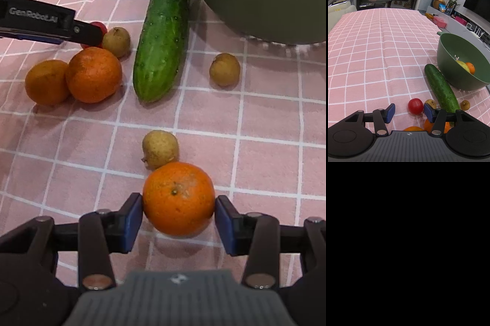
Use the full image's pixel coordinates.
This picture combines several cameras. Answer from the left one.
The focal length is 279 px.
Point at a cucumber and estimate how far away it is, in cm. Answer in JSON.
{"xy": [163, 33], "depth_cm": 20.8}
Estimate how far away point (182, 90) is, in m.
0.224
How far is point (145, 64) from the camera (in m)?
0.201
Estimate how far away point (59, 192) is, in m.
0.203
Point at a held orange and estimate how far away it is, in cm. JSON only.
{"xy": [179, 200], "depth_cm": 13.1}
